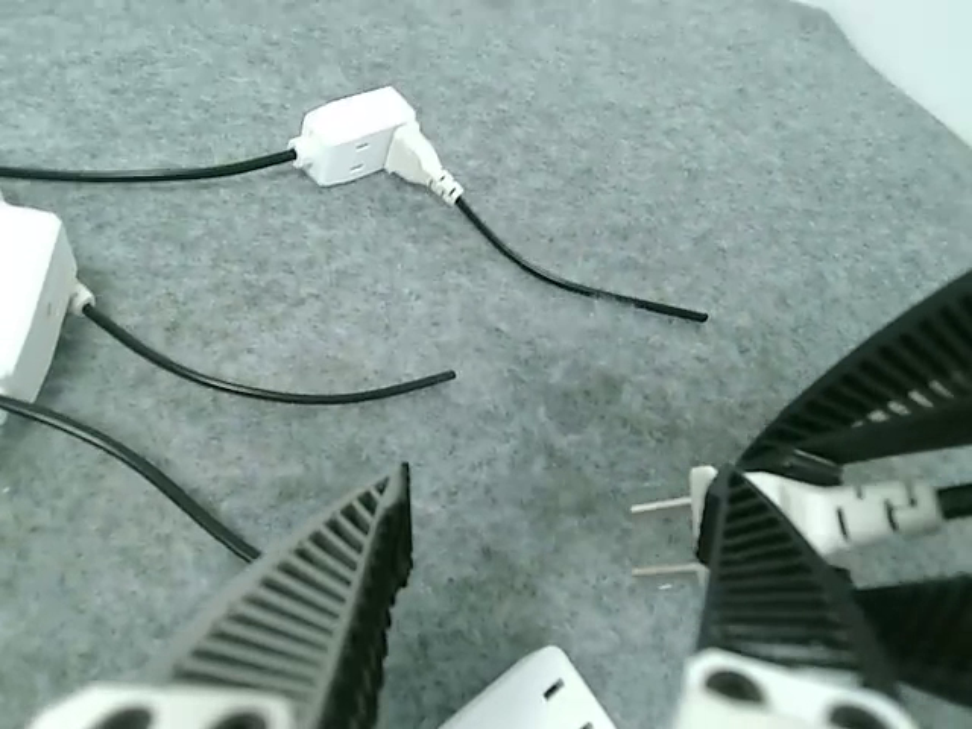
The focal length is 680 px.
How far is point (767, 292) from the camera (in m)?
0.345
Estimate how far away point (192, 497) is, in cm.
19.8
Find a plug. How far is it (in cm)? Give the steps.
Pixel: (38, 269)
Opposite edges: (38, 210), (38, 392)
Span in the image = 392 - 210 = 182 px
Actual span: about 5.0 cm
Distance from the camera = focal length * actual span / span in the image = 680 * 5.0 / 182 = 18.7 cm
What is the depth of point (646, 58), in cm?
47.1
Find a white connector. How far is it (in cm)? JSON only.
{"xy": [359, 135], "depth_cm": 28.6}
